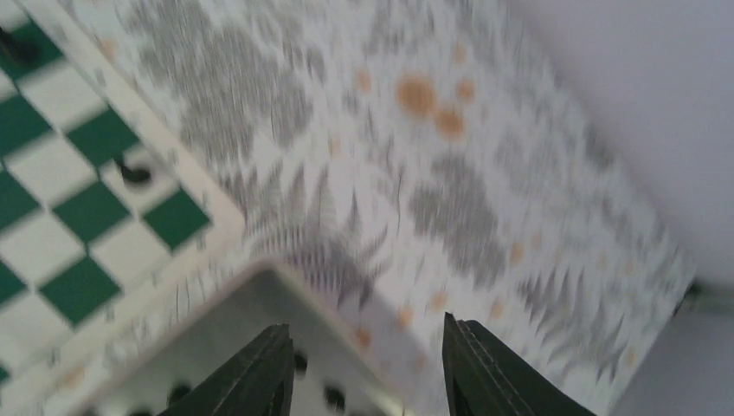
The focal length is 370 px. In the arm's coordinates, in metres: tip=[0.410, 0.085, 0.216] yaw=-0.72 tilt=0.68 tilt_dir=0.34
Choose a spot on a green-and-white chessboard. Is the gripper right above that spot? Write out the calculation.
Green-and-white chessboard: pixel (106, 240)
Spot straight below the gripper: (282, 290)
Offset right in the picture ≈ -0.120 m
Offset up in the picture ≈ 0.037 m
Picture right, in the arm's axes = (cos(yaw), sin(yaw)) = (cos(-0.72), sin(-0.72)) = (0.752, -0.659)
Picture up, in the arm's axes = (-sin(yaw), cos(yaw)) = (0.659, 0.752)
Move = offset right × picture right + offset up × picture up = -0.120 × (0.752, -0.659) + 0.037 × (0.659, 0.752) = (-0.066, 0.107) m
New position = tip + move = (0.410, 0.085) + (-0.066, 0.107) = (0.344, 0.192) m
Length of the move = √((-0.066)² + 0.107²) = 0.126 m
Lined up (within 0.02 m)? 0.126 ≥ 0.02, so no
